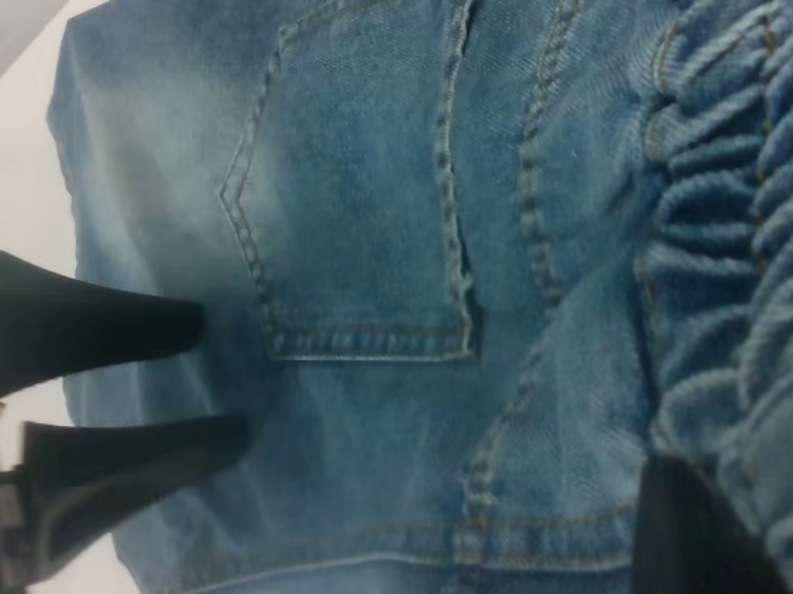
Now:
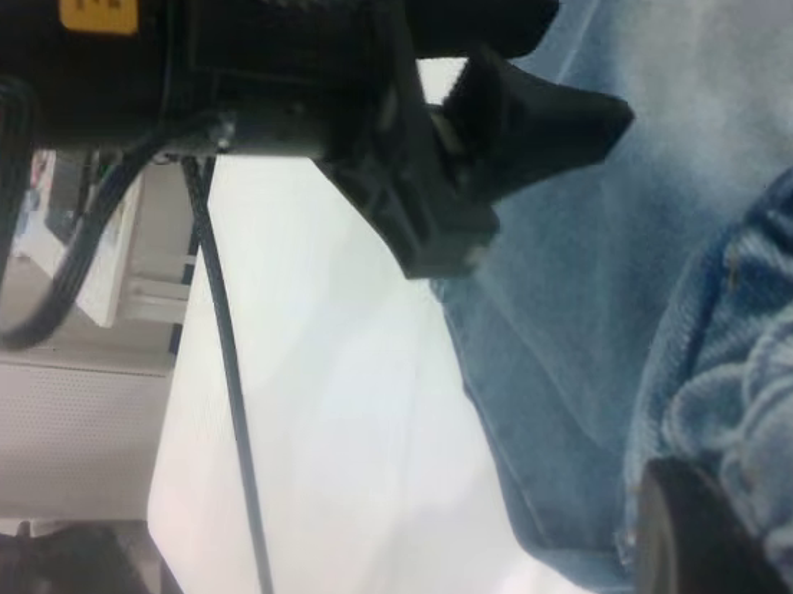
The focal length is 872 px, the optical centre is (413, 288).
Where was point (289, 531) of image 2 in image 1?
out of view
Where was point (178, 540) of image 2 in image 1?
out of view
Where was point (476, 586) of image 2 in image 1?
out of view
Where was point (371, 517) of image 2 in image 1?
out of view
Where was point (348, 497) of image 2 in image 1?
out of view
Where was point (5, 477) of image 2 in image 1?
out of view
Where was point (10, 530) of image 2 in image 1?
out of view
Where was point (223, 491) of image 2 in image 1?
out of view
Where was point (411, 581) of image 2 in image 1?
out of view
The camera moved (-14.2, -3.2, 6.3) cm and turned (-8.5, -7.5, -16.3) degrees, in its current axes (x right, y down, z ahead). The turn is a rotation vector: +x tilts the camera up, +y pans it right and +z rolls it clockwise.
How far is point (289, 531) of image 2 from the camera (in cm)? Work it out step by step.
Same point in image 1: out of view, so can't triangulate
Depth by eye ≈ 59.3 cm
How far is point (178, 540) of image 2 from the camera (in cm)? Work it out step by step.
Same point in image 1: out of view, so can't triangulate
Depth by eye ≈ 78.8 cm
